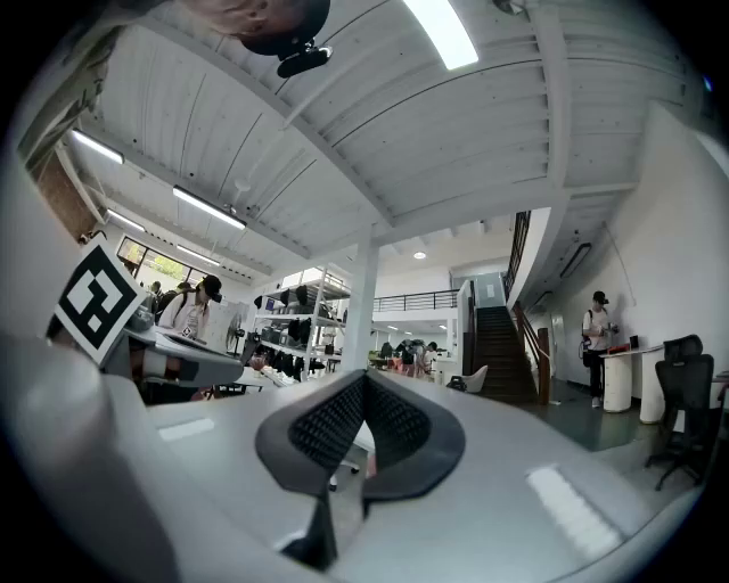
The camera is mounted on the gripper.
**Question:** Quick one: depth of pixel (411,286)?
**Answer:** 8.10m

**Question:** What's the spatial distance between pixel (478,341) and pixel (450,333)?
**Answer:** 2.11m

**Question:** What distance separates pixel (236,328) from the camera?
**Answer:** 3.04m

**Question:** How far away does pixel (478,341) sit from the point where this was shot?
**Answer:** 4.22m

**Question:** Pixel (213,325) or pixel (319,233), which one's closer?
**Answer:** Pixel (319,233)

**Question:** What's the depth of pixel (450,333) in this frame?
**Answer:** 6.31m

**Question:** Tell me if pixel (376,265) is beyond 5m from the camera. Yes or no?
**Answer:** No

